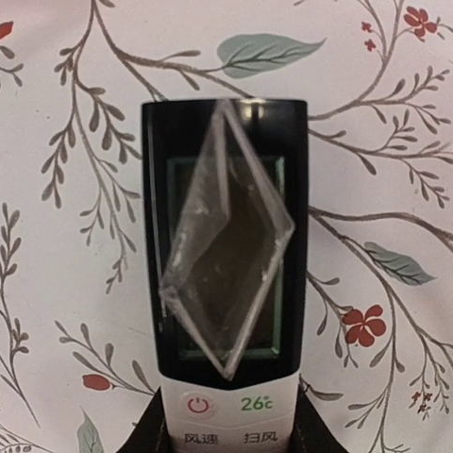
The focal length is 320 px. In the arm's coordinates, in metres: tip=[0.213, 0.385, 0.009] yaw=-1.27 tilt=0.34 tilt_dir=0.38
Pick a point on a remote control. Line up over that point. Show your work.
Remote control: at (276, 312)
Going straight down, the gripper lands at: (230, 386)
Offset right in the picture ≈ 0.010 m
Offset up in the picture ≈ 0.040 m
Picture right, in the arm's axes = (cos(yaw), sin(yaw)) = (cos(-1.27), sin(-1.27)) = (0.296, -0.955)
Picture up, in the arm's axes = (-sin(yaw), cos(yaw)) = (0.955, 0.296)
Move = offset right × picture right + offset up × picture up = 0.010 × (0.296, -0.955) + 0.040 × (0.955, 0.296) = (0.041, 0.002) m
Target = tip + move = (0.213, 0.385) + (0.041, 0.002) = (0.254, 0.387) m
Length of the move = √(0.041² + 0.002²) = 0.041 m
Lined up to begin with (within 0.02 m)? 0.041 ≥ 0.02, so no
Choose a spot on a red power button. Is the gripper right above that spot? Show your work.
Red power button: at (197, 407)
Going straight down, the gripper lands at: (230, 386)
Offset right in the picture ≈ -0.005 m
Offset up in the picture ≈ 0.018 m, ignoring height (the point only appears below the landing spot because of the viewpoint)
Picture right, in the arm's axes = (cos(yaw), sin(yaw)) = (cos(-1.27), sin(-1.27)) = (0.296, -0.955)
Picture up, in the arm's axes = (-sin(yaw), cos(yaw)) = (0.955, 0.296)
Move = offset right × picture right + offset up × picture up = -0.005 × (0.296, -0.955) + 0.018 × (0.955, 0.296) = (0.016, 0.010) m
Target = tip + move = (0.213, 0.385) + (0.016, 0.010) = (0.229, 0.395) m
Length of the move = √(0.016² + 0.010²) = 0.019 m
Lined up (within 0.02 m)? 0.019 < 0.02, so yes
